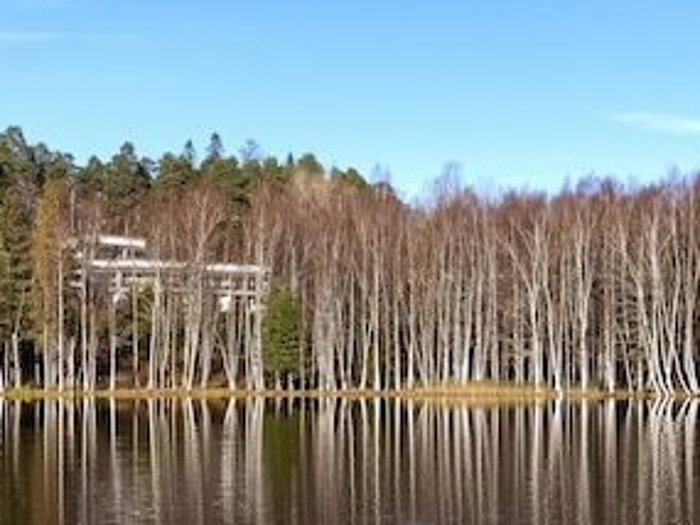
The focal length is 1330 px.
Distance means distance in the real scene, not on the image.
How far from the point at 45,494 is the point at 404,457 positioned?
528 inches

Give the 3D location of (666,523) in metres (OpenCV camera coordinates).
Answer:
(6.41, 5.29, 26.16)

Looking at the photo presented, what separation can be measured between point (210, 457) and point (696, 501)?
1922 centimetres

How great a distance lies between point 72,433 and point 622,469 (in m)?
28.5

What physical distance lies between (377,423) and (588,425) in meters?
10.6

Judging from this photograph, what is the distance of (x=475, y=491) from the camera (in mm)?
32764

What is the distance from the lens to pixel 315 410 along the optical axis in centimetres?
7730

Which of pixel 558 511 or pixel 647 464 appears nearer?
pixel 558 511

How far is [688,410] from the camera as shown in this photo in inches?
2729

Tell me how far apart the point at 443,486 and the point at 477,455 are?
9793mm

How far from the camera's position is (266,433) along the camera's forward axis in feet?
185

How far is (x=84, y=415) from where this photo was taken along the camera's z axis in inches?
2897

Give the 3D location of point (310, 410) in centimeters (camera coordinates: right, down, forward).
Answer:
(-228, 866, 7726)

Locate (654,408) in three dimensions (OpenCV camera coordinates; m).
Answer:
(17.28, 8.27, 73.84)

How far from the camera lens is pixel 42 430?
197ft

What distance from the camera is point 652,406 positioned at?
7704cm

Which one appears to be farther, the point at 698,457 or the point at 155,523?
the point at 698,457

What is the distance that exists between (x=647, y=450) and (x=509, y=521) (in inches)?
705

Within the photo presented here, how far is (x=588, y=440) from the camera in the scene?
4925 cm

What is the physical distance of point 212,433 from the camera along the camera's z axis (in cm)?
5649
